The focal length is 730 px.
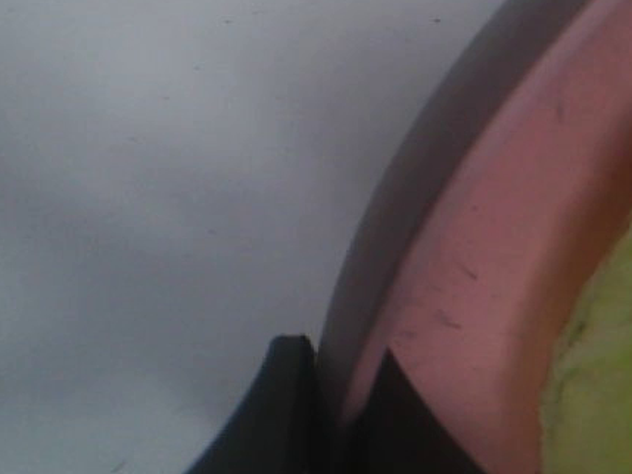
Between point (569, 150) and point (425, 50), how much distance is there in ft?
0.411

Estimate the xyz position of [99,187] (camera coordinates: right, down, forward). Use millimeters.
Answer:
(-63, -15, 216)

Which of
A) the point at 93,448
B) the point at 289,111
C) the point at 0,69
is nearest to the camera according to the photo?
the point at 0,69

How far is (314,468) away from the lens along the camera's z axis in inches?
4.03

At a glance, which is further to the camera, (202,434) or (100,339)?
(202,434)

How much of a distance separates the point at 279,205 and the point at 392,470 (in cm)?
16.2

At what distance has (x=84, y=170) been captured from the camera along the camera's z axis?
0.213 m

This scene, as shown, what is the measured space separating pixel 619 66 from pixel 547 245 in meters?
0.029

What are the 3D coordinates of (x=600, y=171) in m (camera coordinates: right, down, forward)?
(0.045, -0.010, 0.115)

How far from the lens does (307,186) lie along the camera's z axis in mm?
236

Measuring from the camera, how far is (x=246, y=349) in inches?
10.05

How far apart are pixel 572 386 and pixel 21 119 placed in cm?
15.7

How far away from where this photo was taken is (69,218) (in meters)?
0.218

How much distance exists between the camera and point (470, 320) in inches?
4.69

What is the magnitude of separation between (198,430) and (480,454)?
0.152 metres

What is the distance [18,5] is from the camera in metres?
0.190

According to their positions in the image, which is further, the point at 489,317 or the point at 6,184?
the point at 6,184

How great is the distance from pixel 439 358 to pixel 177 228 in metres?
0.128

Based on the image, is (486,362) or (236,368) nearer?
(486,362)

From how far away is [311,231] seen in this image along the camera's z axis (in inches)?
9.58

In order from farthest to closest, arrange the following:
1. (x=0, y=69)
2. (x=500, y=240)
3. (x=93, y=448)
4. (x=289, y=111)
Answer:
(x=93, y=448) > (x=289, y=111) > (x=0, y=69) > (x=500, y=240)

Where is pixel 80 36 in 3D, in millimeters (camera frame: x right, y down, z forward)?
(-63, -54, 198)

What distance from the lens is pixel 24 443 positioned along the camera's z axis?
0.801 feet
